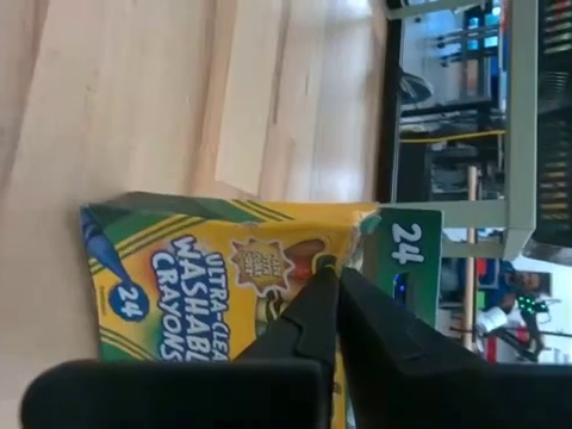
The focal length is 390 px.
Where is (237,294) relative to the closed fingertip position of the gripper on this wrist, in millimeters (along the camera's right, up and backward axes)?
(-31, -5, -11)

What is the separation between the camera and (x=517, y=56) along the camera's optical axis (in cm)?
21.2

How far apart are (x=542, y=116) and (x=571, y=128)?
0.061 ft

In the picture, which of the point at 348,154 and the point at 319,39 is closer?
the point at 319,39

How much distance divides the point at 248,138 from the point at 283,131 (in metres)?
0.04

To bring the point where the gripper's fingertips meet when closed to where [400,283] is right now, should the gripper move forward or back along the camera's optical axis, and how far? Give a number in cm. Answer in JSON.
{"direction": "forward", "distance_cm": 4.3}

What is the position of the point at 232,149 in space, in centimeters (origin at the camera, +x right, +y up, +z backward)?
(-2.9, 3.6, -21.4)

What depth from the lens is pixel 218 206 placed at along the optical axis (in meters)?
0.13

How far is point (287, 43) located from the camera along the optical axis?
0.26m

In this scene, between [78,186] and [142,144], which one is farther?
[142,144]

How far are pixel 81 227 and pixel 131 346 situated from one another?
4.6cm

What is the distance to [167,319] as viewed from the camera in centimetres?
13.1

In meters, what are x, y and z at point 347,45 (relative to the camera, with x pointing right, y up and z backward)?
(0.058, 0.160, -0.362)

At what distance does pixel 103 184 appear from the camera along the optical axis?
0.15 metres

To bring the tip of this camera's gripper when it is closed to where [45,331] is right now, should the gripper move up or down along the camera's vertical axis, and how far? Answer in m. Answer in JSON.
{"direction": "down", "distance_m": 0.019}

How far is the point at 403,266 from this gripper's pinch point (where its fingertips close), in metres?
0.05

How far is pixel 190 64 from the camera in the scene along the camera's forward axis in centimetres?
18.5

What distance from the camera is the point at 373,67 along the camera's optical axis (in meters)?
0.44

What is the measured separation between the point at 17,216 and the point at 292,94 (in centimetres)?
19.3

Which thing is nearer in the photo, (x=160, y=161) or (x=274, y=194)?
(x=160, y=161)

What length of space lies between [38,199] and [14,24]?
2.10 inches

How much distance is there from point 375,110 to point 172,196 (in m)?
0.36

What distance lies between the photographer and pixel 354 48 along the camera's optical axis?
379mm

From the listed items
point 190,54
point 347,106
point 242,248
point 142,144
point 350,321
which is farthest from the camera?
point 347,106

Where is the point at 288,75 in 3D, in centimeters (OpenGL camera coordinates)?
(0.2, 9.6, -26.6)

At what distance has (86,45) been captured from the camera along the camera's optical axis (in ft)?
0.46

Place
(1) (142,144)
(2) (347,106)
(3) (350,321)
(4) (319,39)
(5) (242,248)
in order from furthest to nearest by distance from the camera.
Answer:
(2) (347,106) → (4) (319,39) → (1) (142,144) → (5) (242,248) → (3) (350,321)
